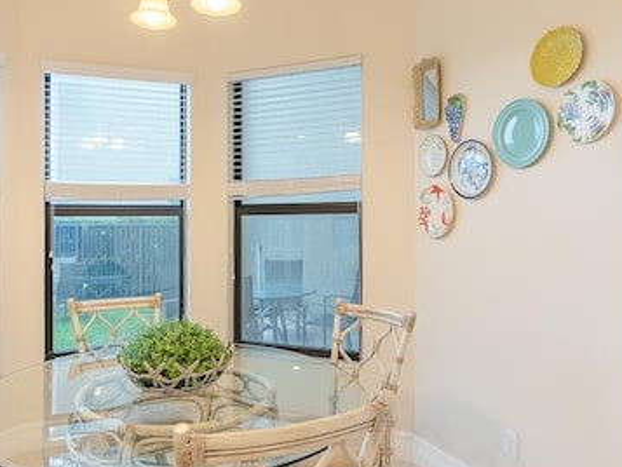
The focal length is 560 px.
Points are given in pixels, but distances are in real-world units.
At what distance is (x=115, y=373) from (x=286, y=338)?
4.67 feet

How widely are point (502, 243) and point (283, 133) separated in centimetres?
151

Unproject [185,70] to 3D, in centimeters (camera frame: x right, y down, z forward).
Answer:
(-80, -102, 344)

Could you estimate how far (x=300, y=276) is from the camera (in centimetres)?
353

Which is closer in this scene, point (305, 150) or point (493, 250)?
point (493, 250)

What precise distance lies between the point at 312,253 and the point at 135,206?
1.16m

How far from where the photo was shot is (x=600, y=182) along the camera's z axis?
2197mm

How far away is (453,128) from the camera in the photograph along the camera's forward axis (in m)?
2.89

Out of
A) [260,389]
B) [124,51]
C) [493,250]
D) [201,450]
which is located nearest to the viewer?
[201,450]

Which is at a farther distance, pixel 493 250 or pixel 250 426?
pixel 493 250

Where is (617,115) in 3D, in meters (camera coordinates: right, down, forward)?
(1.09, -0.42, 2.15)

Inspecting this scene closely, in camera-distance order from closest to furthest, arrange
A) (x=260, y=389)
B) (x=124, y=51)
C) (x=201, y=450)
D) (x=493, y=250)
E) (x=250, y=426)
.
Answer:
(x=201, y=450), (x=250, y=426), (x=260, y=389), (x=493, y=250), (x=124, y=51)

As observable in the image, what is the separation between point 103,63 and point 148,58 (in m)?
0.28

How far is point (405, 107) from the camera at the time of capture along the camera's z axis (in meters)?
3.19

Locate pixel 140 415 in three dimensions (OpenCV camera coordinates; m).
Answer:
(-0.58, 0.62, 1.81)

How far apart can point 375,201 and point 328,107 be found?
662 mm

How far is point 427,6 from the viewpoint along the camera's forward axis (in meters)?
3.10

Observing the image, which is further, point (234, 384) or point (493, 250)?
point (493, 250)

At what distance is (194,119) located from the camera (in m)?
3.48

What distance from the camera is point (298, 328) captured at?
3.55 metres

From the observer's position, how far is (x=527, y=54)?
99.0 inches

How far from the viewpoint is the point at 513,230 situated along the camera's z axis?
101 inches

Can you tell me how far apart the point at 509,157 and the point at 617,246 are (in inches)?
24.7
